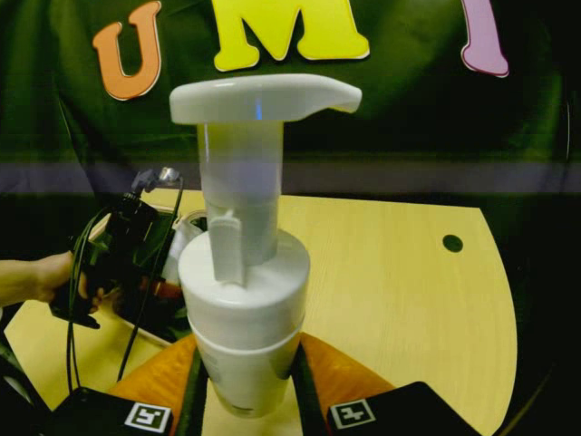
In camera coordinates, the white pump bottle located at x=244, y=299 has a depth of 8.0 cm.
Looking through the camera, the point at x=404, y=31 is about 49.1 cm away.
Of the point at x=184, y=366 and the point at x=172, y=432, the one sitting further away is the point at x=184, y=366.
The white pump bottle located at x=244, y=299 and the point at x=233, y=182 sit about 3.7 cm from each other.
The Euclidean distance from the point at x=267, y=350 to the point at x=285, y=320 measures 1.6 cm.
